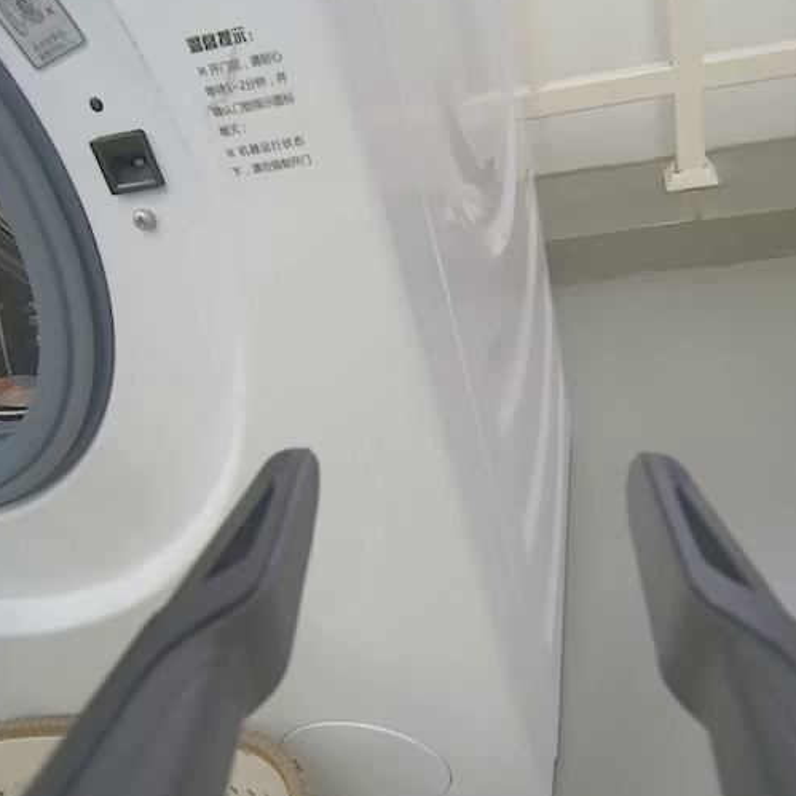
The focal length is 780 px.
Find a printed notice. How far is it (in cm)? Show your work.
Location: (240, 66)
Edge pixels: (205, 112), (296, 89)
Span in pixels = √((296 − 205)² + (112 − 89)²) = 94 px
Physical span ≈ 3.2 cm
Depth = focal length × physical span / span in pixels = 780 × 3.2 / 94 = 26.6 cm
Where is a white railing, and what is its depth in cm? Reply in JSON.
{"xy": [737, 66], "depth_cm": 106.7}
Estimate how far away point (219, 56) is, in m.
0.246
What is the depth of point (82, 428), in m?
0.380
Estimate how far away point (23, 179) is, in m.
0.301
